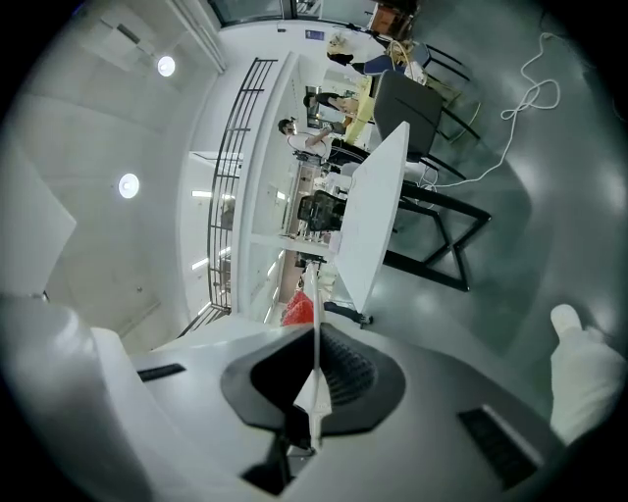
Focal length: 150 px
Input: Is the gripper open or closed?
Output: The gripper looks closed, with its jaws together.
Input: How far off is the table near (378, 217) from whoever took this picture?
Output: 0.512 m
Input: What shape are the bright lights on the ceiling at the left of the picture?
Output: They are round.
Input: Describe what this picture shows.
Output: A sideways fisheye view from a gripper shows a bright indoor room with a white-topped table, a dark chair, a few people, a black railing and a white cable lying on the grey floor.
Input: how far away is the table near (378, 217) from the point at (214, 253)
Output: 4.552 m
